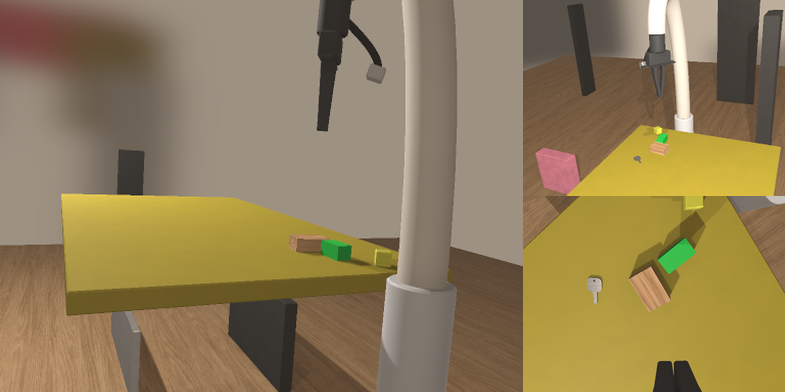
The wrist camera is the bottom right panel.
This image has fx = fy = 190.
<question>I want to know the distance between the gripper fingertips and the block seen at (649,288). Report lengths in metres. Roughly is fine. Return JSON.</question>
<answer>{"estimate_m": 0.20}</answer>
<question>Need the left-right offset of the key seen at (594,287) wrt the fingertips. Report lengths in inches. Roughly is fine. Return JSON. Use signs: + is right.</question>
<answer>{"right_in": -5}</answer>
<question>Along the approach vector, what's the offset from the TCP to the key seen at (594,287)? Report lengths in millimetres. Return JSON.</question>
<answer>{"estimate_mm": 226}</answer>
